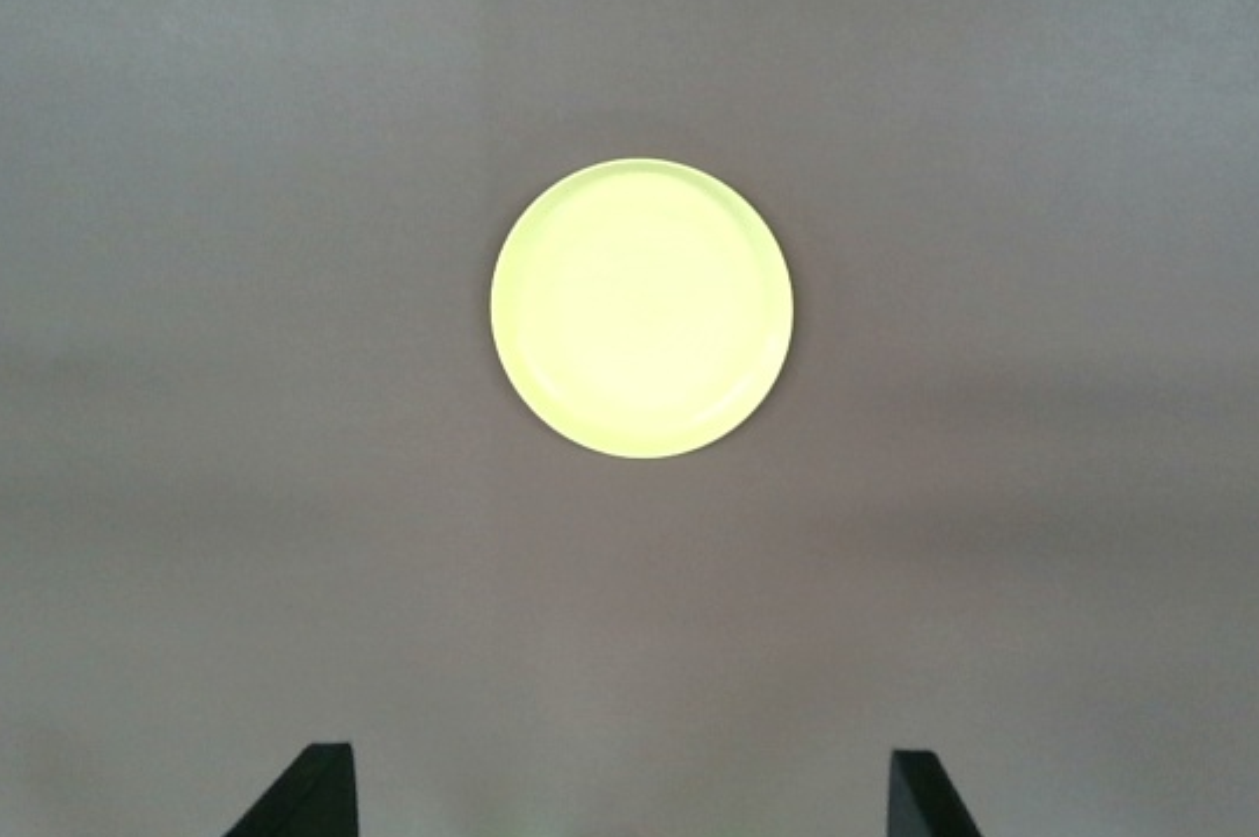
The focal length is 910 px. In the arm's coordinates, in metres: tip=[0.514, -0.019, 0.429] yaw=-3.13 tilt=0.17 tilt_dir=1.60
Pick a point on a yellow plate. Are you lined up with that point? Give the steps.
Yellow plate: pixel (642, 309)
Where the gripper would land: (664, 347)
Error right in the image: about -0.014 m
Error up in the image: about 0.023 m
Image right, in the arm's axes = (cos(yaw), sin(yaw)) = (cos(-3.13), sin(-3.13)) = (-1.000, -0.012)
Image up, in the arm's axes = (-sin(yaw), cos(yaw)) = (0.012, -1.000)
Move = error right * image right + error up * image up = -0.014 * (-1.000, -0.012) + 0.023 * (0.012, -1.000) = (0.014, -0.023) m
Target = tip + move = (0.514, -0.019) + (0.014, -0.023) = (0.528, -0.042) m
Length of the move = sqrt(0.014^2 + (-0.023)^2) = 0.027 m
Lined up (within 0.02 m)? 0.027 >= 0.02, so no
